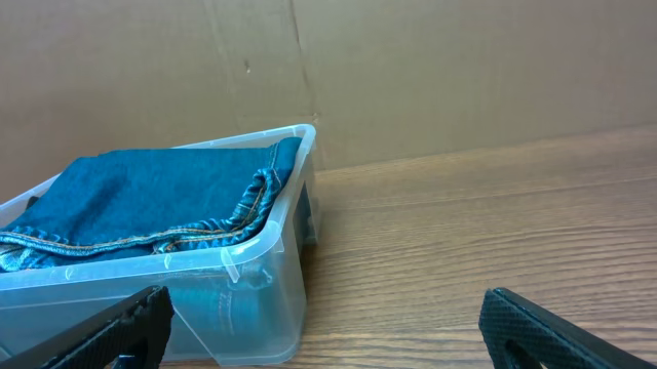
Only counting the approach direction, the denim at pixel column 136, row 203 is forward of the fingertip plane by 24cm.
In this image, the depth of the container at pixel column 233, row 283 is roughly 24cm.
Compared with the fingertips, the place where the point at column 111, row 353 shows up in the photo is lower.
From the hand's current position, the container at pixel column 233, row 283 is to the left.
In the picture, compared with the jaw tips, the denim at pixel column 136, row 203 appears higher.
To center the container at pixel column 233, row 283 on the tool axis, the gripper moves 7cm left and 9cm down.
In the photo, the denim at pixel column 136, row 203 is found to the left of the gripper.
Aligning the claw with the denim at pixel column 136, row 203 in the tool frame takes 20cm left and 10cm down.
